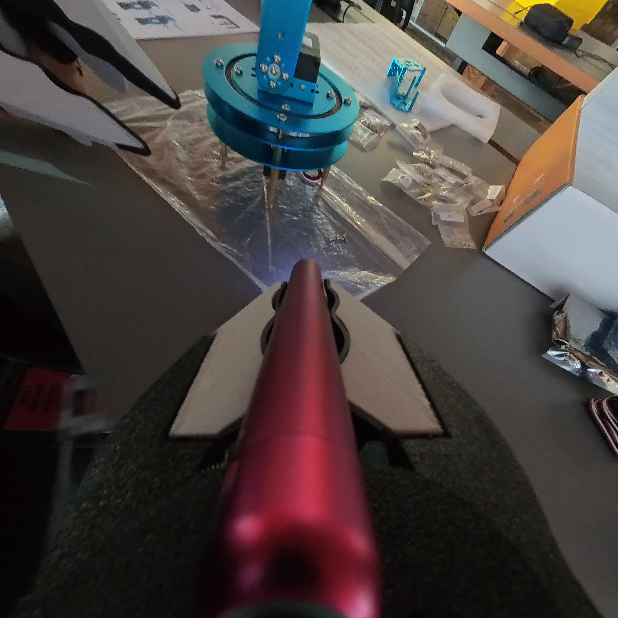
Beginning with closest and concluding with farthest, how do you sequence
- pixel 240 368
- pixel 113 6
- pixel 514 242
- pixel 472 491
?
pixel 472 491 → pixel 240 368 → pixel 514 242 → pixel 113 6

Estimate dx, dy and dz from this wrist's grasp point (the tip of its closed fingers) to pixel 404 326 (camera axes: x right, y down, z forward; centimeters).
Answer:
(8.0, 3.0, 6.2)

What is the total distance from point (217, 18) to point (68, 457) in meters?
0.60

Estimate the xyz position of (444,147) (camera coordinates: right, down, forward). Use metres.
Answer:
(0.195, -0.232, 0.373)

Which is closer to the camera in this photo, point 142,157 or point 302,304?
point 302,304

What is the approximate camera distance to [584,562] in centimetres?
16.3

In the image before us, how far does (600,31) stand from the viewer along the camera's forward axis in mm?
2820

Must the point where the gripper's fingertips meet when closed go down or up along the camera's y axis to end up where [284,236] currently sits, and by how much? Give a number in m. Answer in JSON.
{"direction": "up", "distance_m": 0.049}

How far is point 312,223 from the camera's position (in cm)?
24.4

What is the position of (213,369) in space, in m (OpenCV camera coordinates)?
(-0.030, 0.019, 0.080)

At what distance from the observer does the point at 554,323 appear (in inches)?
9.43

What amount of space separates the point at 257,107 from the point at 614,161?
42.4 centimetres

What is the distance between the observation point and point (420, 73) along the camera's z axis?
42.4 cm

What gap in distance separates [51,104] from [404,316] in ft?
0.82

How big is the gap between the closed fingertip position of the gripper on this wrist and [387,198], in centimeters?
19.5

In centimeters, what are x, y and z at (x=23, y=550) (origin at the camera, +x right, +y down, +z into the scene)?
(-23.0, 19.5, 20.9)

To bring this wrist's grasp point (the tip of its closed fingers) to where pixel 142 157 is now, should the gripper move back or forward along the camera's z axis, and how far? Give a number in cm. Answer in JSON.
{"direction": "forward", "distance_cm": 8.0}

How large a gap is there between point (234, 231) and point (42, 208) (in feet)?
0.44

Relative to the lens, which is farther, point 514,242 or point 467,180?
point 467,180

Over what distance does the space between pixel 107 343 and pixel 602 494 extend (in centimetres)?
35.3

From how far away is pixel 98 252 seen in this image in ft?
0.60

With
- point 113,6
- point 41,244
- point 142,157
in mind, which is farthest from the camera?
point 113,6

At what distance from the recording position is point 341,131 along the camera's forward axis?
0.20m

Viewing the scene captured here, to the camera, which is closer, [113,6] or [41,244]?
[41,244]

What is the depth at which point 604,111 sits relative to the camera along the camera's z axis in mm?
338

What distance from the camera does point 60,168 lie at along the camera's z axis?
208 millimetres

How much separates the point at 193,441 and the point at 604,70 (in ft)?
5.02
